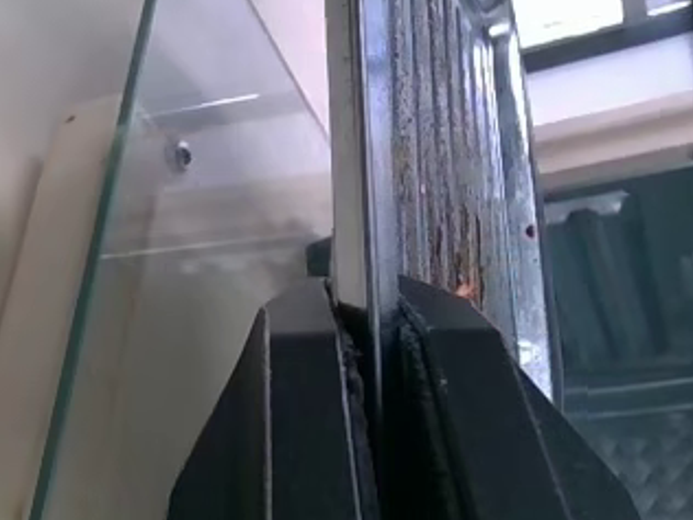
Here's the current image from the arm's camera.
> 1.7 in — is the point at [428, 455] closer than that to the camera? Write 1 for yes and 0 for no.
0
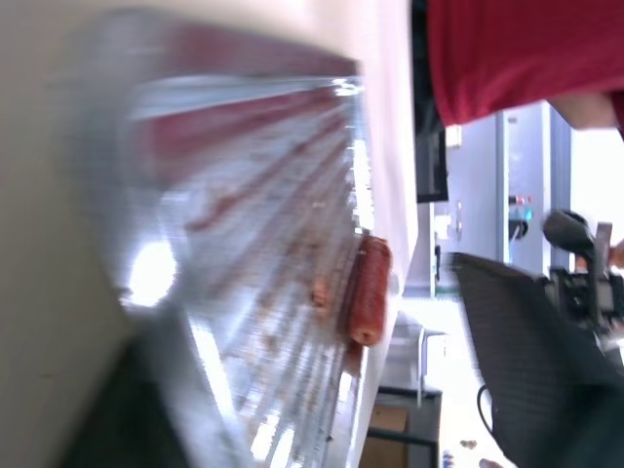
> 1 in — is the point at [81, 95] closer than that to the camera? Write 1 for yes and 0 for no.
0
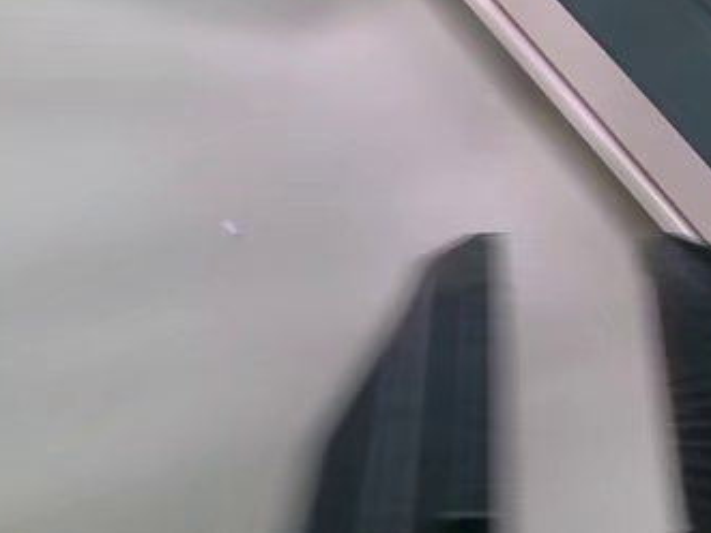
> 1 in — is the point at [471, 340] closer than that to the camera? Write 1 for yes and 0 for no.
0
